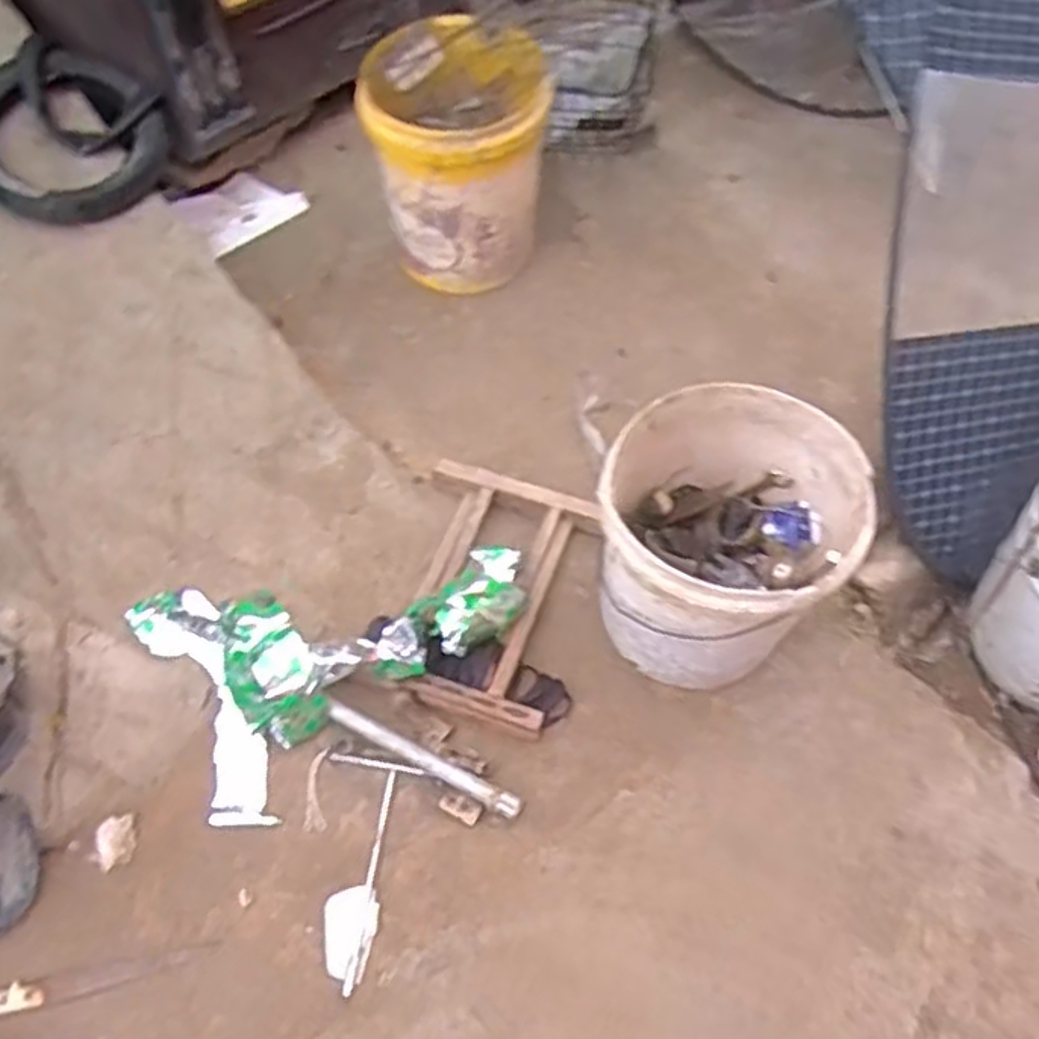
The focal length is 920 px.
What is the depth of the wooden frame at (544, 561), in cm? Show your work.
Edge pixels: (518, 478), (481, 723)
True size ≈ 37.0 cm
Apparent size = √((518 − 481)² + (723 − 478)²) = 248 px
Distance from the camera = focal length × true size ÷ apparent size = 920 × 37.0 ÷ 248 = 137.3 cm
